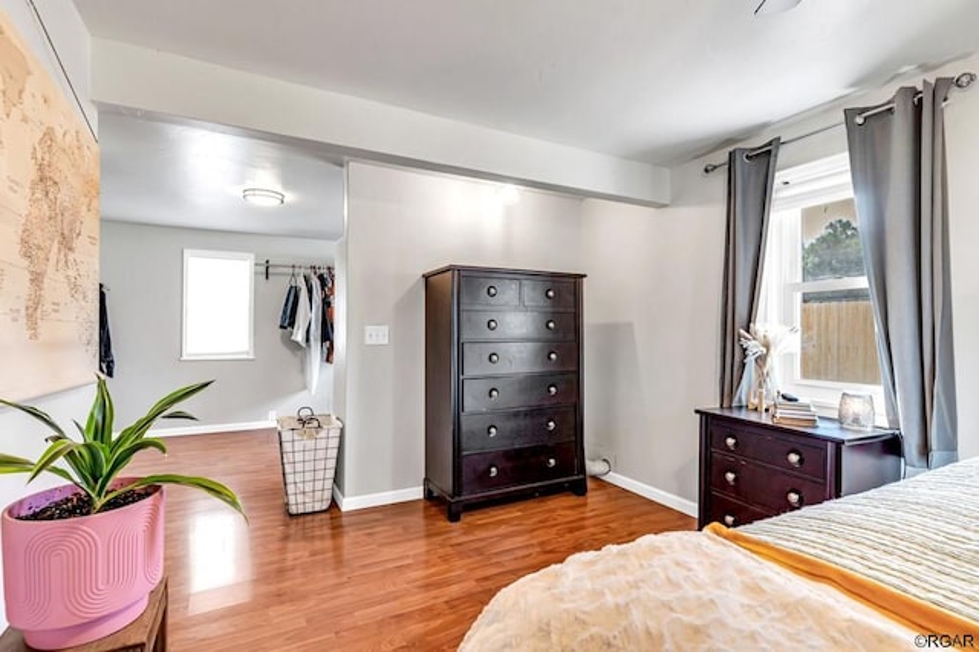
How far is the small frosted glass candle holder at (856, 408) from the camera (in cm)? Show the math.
Edge pixels: (856, 392), (856, 429)
Actual size ≈ 15.8 cm
Size in the image = 429 - 392 = 37 px
Focal length ≈ 480 px
Depth = focal length · actual size / size in the image = 480 · 15.8 / 37 = 205.0 cm
